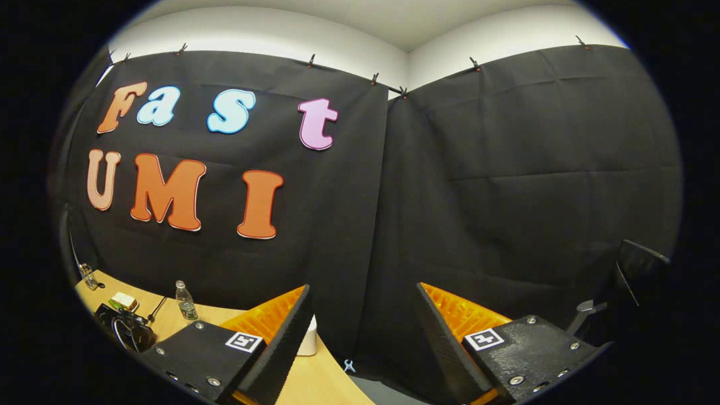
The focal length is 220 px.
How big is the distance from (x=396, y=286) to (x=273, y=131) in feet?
2.905

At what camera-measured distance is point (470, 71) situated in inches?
26.31

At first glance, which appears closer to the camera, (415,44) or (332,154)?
(332,154)

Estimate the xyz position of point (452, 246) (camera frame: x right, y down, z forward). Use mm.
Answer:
(318, 176, 673)

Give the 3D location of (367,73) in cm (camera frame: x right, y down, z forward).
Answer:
(6.3, -130.0, 158.0)

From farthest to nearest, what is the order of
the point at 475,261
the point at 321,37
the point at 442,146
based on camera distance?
1. the point at 321,37
2. the point at 442,146
3. the point at 475,261

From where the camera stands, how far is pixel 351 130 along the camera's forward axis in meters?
0.935

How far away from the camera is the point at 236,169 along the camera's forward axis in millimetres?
699

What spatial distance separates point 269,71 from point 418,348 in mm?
1481

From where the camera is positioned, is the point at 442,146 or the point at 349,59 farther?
the point at 349,59

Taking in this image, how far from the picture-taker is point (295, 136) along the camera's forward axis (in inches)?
31.72

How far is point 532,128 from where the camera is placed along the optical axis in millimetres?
461

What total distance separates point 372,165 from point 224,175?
64.2 centimetres

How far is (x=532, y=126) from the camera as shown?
1.512 ft

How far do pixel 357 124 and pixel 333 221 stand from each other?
52.1 cm

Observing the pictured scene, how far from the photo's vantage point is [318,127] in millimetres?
848

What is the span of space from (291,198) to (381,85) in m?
0.833

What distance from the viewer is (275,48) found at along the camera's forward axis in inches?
45.35

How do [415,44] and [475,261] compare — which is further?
[415,44]

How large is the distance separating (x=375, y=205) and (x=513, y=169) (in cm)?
62.4

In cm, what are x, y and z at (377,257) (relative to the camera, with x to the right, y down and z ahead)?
(8.2, 29.7, 98.1)

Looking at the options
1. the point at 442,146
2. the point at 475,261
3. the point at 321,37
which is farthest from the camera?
the point at 321,37

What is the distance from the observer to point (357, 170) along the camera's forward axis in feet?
3.105
